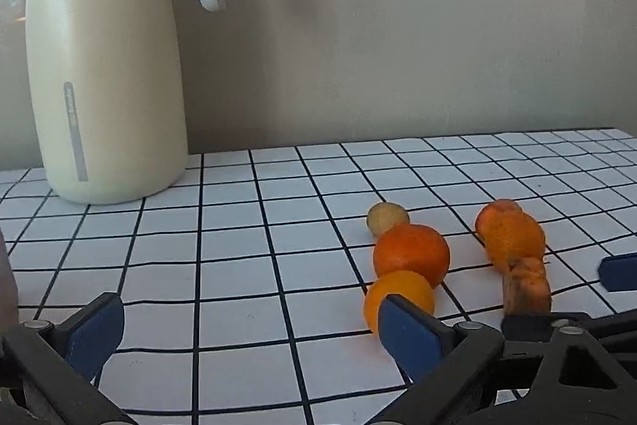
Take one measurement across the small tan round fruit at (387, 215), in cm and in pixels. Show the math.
Real size ~ 2.6 cm
Opposite edges: (367, 225), (403, 208)
Apparent size = sqrt((403 - 367)**2 + (225 - 208)**2) = 40 px
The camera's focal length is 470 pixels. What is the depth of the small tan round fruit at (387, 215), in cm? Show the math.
Distance from the camera = focal length * real size / apparent size = 470 * 2.6 / 40 = 30.6 cm
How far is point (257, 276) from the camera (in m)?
0.27
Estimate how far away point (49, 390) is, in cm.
7.0
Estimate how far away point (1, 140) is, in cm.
47.8
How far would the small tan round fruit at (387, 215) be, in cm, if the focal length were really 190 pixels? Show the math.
Distance from the camera = focal length * real size / apparent size = 190 * 2.6 / 40 = 12.3 cm
